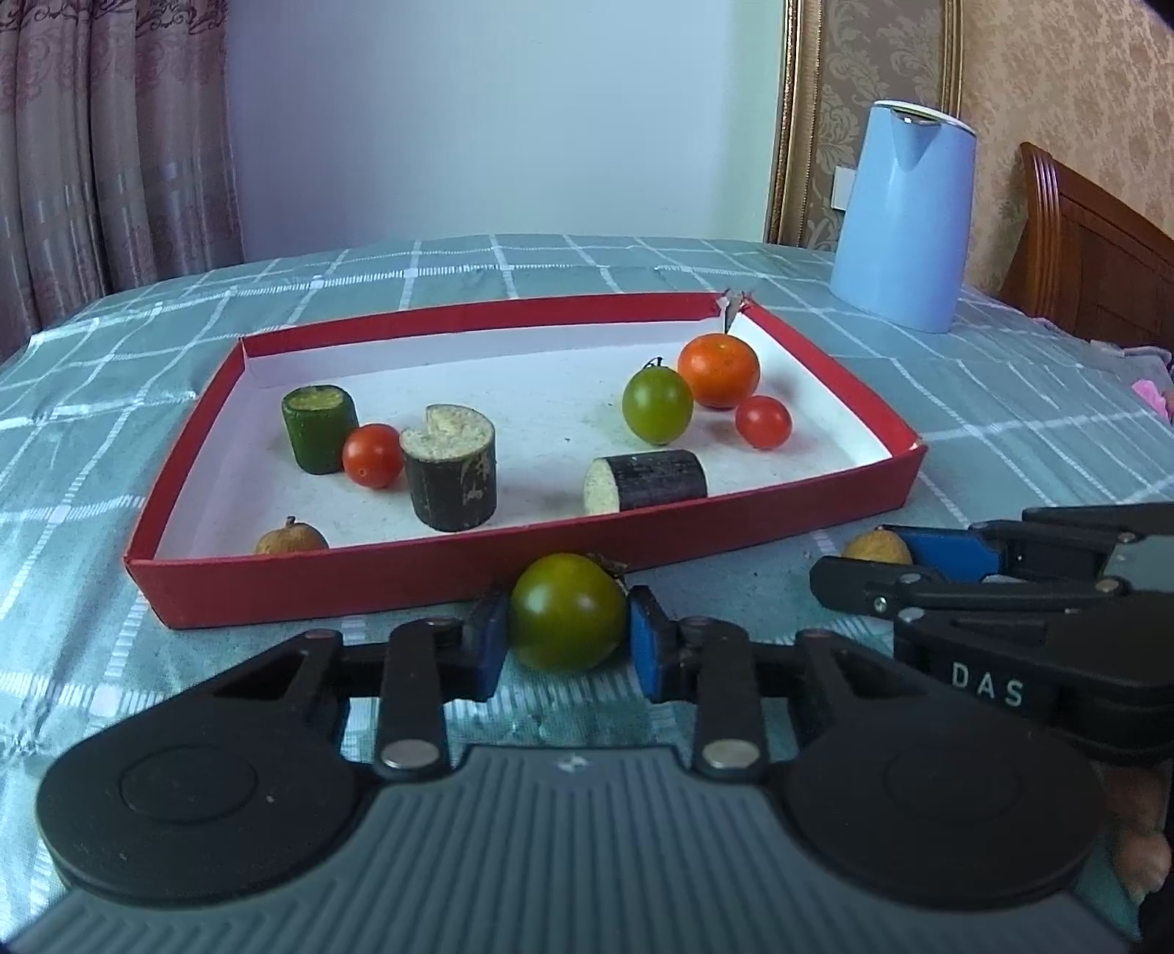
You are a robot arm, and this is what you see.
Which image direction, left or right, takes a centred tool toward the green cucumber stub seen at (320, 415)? Left
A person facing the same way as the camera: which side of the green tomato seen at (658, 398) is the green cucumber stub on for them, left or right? Left
